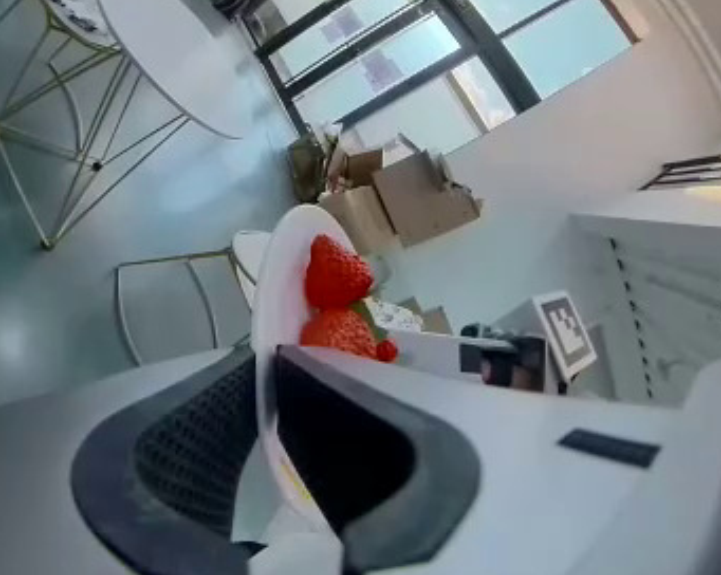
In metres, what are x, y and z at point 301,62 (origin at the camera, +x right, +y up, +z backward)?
(-0.604, 2.765, -3.281)

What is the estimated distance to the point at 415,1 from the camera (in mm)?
2897

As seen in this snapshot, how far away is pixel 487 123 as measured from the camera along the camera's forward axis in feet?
10.601

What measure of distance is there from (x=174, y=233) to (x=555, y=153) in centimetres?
348.3

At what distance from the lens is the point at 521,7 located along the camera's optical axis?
2767mm

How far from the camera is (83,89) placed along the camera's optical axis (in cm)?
75.7

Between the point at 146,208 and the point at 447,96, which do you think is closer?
the point at 146,208

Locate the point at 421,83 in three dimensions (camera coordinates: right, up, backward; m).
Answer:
(0.812, 2.205, -3.197)

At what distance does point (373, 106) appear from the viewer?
3.340 meters

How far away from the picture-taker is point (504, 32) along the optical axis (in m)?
2.891

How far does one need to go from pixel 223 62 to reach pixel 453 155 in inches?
117.93

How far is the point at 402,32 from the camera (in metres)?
3.048

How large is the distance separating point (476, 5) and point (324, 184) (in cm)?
286.3

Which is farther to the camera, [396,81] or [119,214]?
[396,81]

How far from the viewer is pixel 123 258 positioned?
2.845 feet

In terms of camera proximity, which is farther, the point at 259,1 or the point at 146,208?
the point at 259,1

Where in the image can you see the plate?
(290, 265)

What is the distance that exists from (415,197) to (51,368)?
2.756 m
